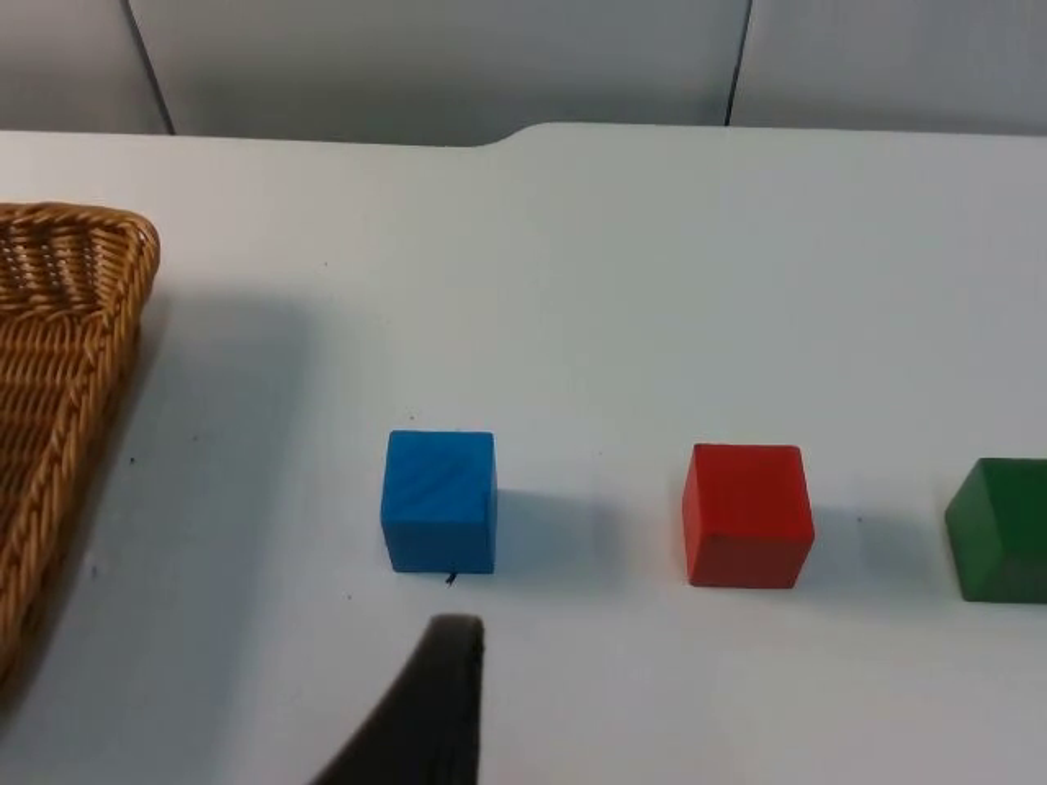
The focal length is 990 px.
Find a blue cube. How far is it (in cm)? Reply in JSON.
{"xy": [442, 486], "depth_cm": 42.8}
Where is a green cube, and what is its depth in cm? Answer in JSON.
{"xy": [998, 511], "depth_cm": 42.3}
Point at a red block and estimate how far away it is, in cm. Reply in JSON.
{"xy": [746, 507], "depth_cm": 42.0}
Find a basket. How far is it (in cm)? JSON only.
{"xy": [77, 265], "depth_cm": 51.9}
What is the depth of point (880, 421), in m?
0.51
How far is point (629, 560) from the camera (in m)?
0.46
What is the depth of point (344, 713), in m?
0.42
